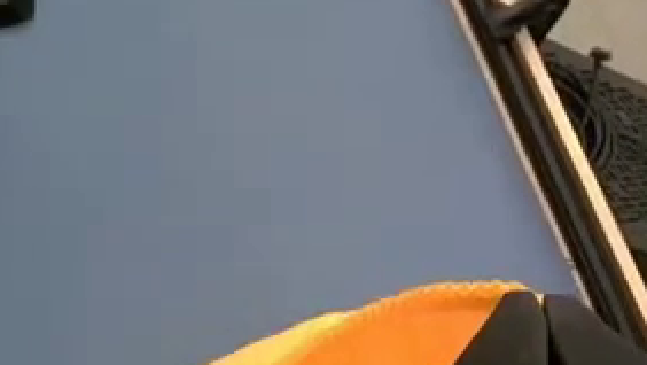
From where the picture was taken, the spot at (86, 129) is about 464 mm away.
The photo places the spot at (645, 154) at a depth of 976 mm.
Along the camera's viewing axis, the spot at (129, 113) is 475 mm out.
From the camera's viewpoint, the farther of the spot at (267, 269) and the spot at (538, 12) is the spot at (538, 12).
